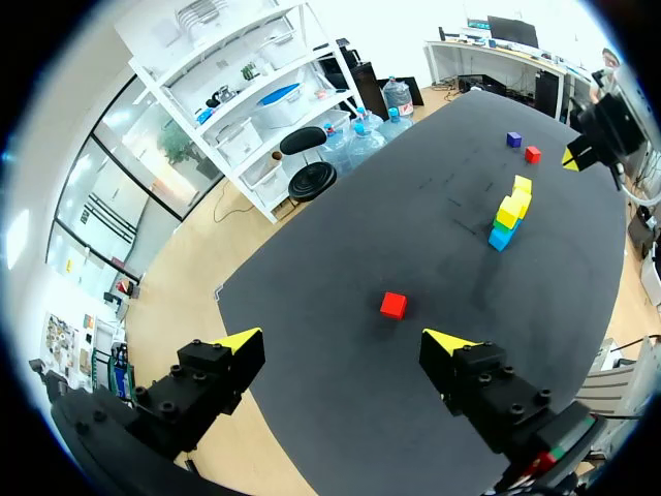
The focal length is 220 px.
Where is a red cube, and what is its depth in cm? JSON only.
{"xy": [392, 306], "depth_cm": 30.0}
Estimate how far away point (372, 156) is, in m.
0.53
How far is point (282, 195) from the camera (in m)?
1.64
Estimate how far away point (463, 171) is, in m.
0.40
